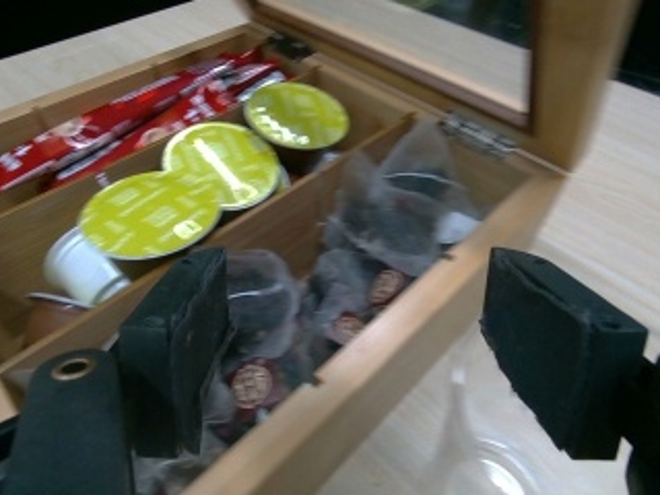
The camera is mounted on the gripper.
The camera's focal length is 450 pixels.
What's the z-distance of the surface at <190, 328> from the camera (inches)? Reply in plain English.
Relative to the camera, the surface at <190, 328> sits at a depth of 2.9 in.

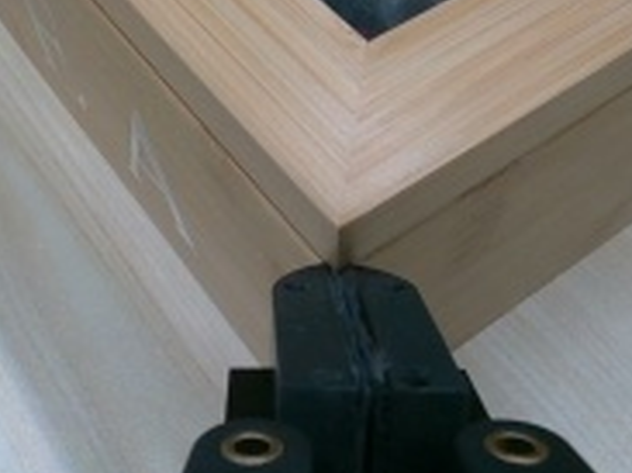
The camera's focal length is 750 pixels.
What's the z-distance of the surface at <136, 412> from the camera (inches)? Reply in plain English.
Relative to the camera, the surface at <136, 412> sits at a depth of 6.7 in.

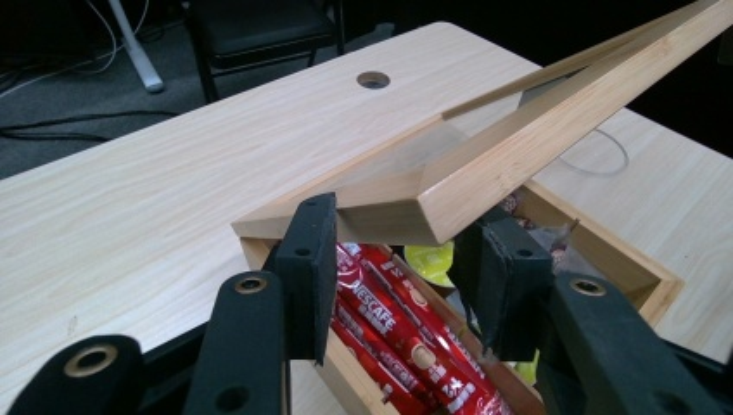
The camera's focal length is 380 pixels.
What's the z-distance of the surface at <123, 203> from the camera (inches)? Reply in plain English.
Relative to the camera, the surface at <123, 203> sits at a depth of 15.2 in.

